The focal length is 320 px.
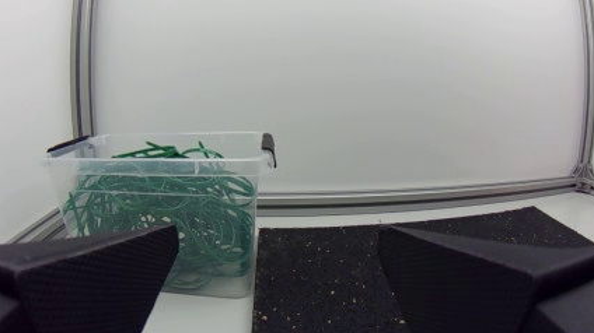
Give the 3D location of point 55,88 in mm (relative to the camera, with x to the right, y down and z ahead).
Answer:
(-456, -142, 462)

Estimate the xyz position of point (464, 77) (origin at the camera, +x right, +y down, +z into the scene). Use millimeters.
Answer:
(378, -192, 622)

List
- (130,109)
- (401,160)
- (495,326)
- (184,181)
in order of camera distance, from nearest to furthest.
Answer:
(495,326), (184,181), (130,109), (401,160)

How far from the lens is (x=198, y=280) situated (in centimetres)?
34.4

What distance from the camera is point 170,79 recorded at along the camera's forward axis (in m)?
0.573

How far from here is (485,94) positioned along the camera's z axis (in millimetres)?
636

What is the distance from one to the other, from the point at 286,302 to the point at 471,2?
710 millimetres

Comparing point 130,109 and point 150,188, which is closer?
point 150,188

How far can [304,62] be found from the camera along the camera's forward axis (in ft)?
1.930

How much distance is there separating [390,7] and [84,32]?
623 millimetres

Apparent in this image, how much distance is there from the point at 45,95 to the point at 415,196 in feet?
2.483

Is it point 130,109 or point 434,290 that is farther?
point 130,109

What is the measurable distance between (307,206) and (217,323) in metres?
0.342

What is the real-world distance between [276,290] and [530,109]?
0.757m

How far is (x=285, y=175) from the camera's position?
0.644m

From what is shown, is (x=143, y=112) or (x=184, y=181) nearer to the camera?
(x=184, y=181)

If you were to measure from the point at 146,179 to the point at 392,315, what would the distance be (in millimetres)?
295

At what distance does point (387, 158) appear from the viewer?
0.654 metres

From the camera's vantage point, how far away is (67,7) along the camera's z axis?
0.451 metres

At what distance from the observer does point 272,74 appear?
59.0cm

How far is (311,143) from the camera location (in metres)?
0.631

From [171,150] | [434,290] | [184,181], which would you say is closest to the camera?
[434,290]

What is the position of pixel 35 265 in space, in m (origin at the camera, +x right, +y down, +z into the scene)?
(-0.046, 0.019, 0.040)
